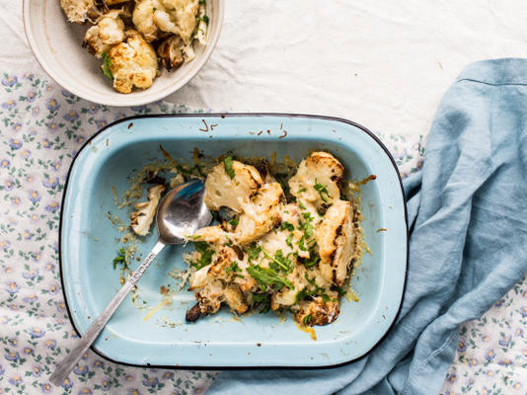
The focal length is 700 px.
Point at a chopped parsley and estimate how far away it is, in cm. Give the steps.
Pixel: (268, 277)
Endpoints: (247, 269), (293, 288)
Size in the image = sqrt((293 - 247)^2 + (288 - 269)^2) = 50 px
True size ≈ 4.3 cm
Depth = focal length * true size / size in the image = 700 * 4.3 / 50 = 60.2 cm
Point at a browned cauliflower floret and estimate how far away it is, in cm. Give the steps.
Pixel: (337, 242)
Endpoints: (334, 283), (339, 200)
Size in the image = sqrt((339 - 334)^2 + (283 - 200)^2) = 83 px
True size ≈ 7.1 cm
Depth = focal length * true size / size in the image = 700 * 7.1 / 83 = 59.9 cm
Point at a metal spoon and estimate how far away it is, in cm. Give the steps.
Pixel: (170, 231)
Endpoints: (53, 383), (203, 186)
Size in the image = sqrt((203 - 53)^2 + (383 - 186)^2) = 248 px
True size ≈ 22.7 cm
Depth = focal length * true size / size in the image = 700 * 22.7 / 248 = 64.1 cm
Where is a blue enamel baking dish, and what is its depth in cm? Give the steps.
Pixel: (222, 327)
Endpoints: (62, 244), (406, 247)
Size in the image = sqrt((406 - 62)^2 + (247 - 244)^2) = 344 px
True size ≈ 28.9 cm
Depth = focal length * true size / size in the image = 700 * 28.9 / 344 = 58.8 cm
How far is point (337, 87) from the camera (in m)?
0.655
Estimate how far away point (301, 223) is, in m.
0.614
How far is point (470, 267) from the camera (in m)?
0.642
